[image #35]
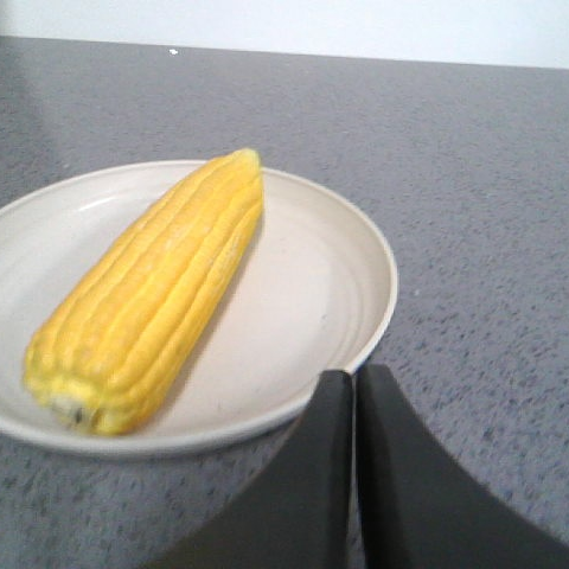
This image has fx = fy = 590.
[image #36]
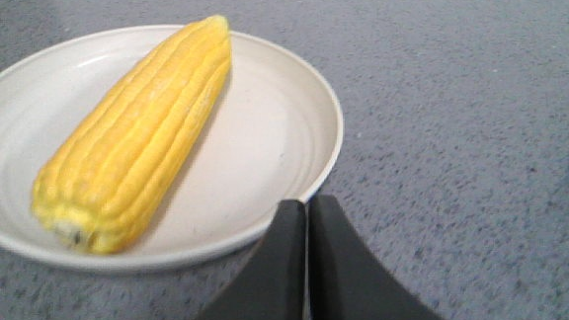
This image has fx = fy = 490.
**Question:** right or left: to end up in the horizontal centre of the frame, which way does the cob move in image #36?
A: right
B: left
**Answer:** A

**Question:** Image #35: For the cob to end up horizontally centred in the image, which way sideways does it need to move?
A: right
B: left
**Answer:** A

